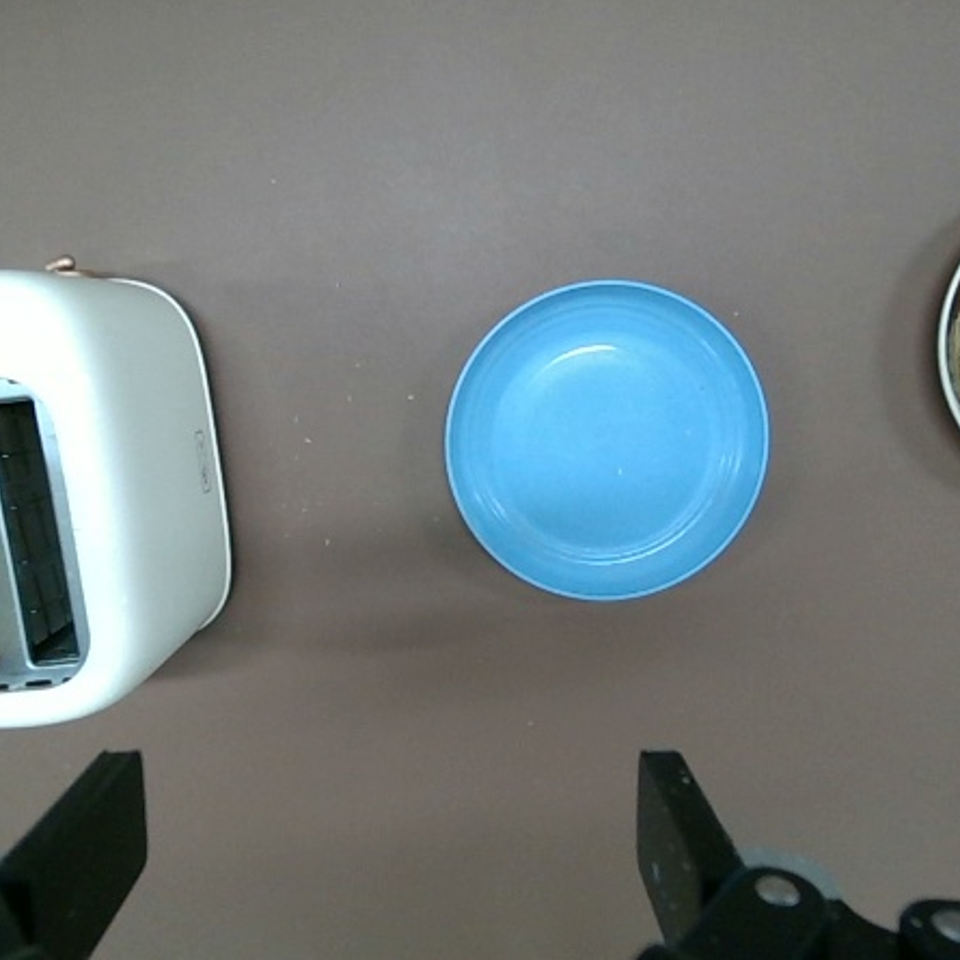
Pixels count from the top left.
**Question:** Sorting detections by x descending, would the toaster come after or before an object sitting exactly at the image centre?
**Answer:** after

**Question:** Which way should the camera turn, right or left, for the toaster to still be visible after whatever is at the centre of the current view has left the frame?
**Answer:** left

